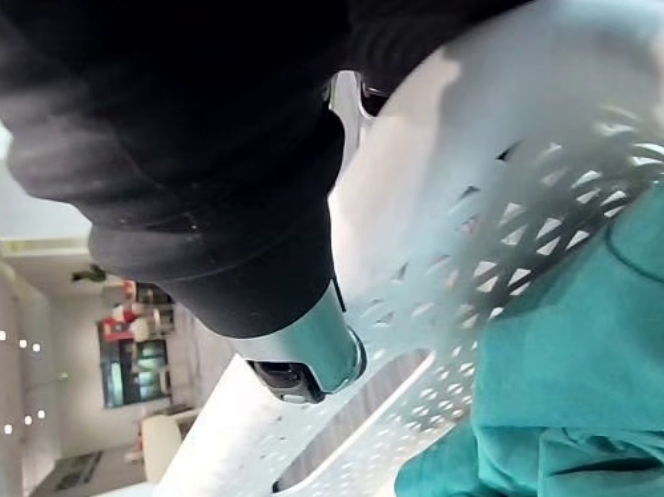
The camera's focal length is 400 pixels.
### Compute the norm of the vector from the spot at (292, 375) to the spot at (631, 106). Measure in centimetres. Leave out the unit.
9.6

### For this photo, is the spot at (292, 375) or the spot at (559, 372) closer to the camera?
spot at (292, 375)

### Tell me how far into the scene the spot at (631, 106) sits, measured from the camera. Measure in centimetres. Leave out the unit.
9.0

